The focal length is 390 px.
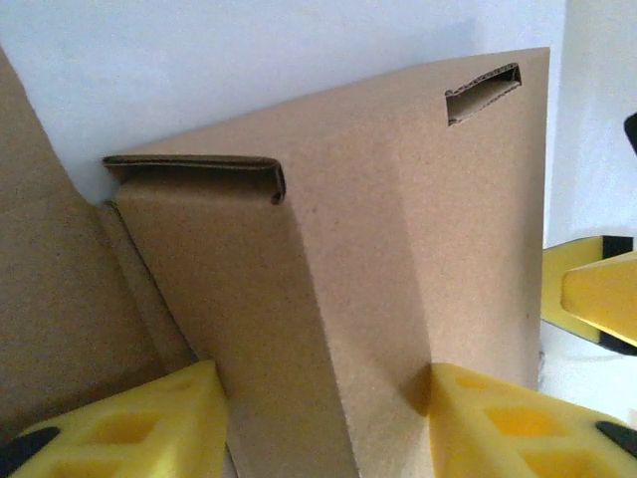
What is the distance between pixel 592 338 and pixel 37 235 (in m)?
0.244

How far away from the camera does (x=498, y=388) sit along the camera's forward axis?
0.247 ft

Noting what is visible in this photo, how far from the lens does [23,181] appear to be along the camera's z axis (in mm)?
68

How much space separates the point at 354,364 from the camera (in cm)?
6.6

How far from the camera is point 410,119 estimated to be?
69 millimetres

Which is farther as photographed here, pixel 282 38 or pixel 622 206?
pixel 622 206

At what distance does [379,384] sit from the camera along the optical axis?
0.073 m

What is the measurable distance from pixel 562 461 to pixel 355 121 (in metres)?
0.060

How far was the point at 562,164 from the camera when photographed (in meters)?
0.511

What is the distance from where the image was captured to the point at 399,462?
3.33 inches

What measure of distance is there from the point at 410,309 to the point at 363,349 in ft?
0.053

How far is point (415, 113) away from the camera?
70mm

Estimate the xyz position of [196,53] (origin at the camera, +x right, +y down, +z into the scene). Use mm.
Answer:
(-29, -43, 91)

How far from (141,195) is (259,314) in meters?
0.031

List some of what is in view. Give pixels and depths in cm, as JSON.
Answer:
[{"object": "box", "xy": [398, 220], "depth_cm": 7.0}]

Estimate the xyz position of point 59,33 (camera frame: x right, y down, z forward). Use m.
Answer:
(-0.047, -0.037, 0.070)

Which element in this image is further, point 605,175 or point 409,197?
point 605,175
